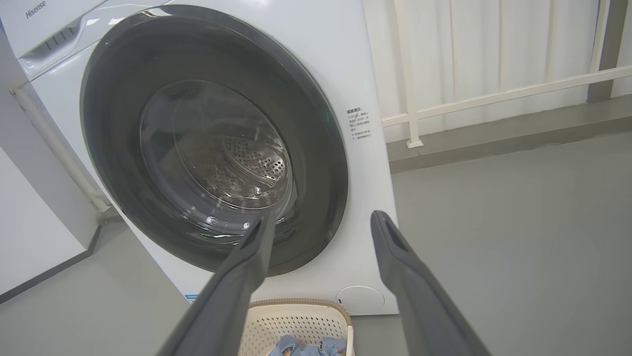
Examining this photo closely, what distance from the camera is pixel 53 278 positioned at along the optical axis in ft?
4.40

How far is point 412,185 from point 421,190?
2.19 inches

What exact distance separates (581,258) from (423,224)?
39.9cm

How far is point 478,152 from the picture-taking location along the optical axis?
1098 millimetres

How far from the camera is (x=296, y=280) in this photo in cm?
56.0

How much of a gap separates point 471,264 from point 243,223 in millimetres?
606

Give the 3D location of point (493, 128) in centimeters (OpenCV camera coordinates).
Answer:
(88.0, -34.3, 118.3)

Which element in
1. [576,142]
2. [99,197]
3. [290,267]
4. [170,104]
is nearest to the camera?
[170,104]

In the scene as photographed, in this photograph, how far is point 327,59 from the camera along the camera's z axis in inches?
12.87

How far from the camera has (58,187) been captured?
4.858ft

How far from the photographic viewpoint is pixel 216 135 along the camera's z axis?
1.501 ft

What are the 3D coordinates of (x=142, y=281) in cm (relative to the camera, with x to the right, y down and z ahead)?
(-75.0, 36.3, 103.8)

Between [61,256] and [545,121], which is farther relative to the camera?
[61,256]

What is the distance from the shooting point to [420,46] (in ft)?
3.60

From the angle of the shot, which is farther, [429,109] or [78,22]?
[429,109]

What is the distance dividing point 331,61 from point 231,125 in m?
0.21

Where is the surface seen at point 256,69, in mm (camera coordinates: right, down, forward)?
(-77, -168, 317)

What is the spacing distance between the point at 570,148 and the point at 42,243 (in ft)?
8.79

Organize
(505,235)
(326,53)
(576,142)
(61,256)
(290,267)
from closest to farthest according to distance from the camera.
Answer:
(326,53) → (290,267) → (505,235) → (576,142) → (61,256)

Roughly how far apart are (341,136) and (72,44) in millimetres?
466

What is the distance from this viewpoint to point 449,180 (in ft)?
3.39

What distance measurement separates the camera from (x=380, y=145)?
1.224 feet

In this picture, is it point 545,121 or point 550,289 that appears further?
point 545,121
